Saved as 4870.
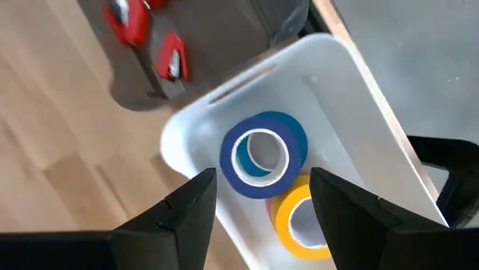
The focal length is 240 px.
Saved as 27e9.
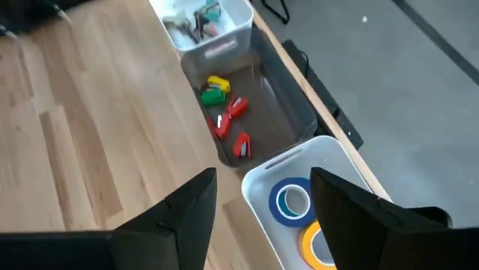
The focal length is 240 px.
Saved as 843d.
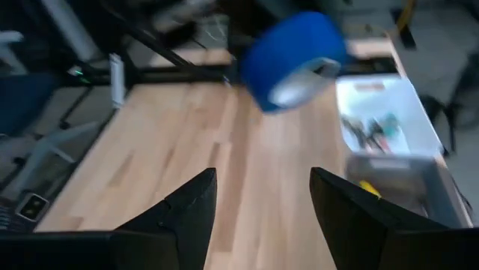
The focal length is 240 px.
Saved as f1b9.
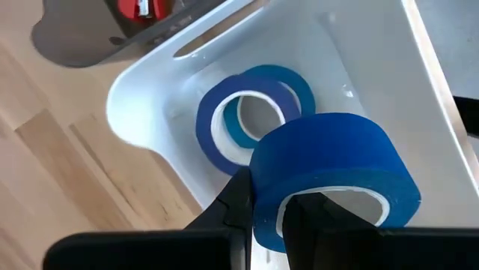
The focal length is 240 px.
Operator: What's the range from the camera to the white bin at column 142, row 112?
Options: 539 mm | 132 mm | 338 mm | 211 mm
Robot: 132 mm
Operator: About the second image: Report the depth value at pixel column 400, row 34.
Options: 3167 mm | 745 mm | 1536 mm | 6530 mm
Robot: 1536 mm
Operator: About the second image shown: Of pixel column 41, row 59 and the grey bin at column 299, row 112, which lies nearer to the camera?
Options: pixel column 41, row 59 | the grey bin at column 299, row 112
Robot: the grey bin at column 299, row 112
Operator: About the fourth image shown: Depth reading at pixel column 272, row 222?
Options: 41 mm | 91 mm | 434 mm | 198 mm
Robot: 91 mm
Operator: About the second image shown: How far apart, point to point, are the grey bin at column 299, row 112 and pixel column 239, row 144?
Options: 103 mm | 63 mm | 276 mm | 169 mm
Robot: 103 mm
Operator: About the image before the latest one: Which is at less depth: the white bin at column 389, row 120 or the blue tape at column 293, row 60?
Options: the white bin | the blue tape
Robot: the blue tape
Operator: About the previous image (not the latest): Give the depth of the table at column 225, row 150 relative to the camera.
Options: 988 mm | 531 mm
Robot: 531 mm
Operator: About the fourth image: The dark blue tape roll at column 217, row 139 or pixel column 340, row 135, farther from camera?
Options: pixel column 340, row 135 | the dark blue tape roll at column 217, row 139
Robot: the dark blue tape roll at column 217, row 139
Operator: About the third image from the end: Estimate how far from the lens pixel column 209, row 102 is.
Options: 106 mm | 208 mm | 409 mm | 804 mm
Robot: 409 mm
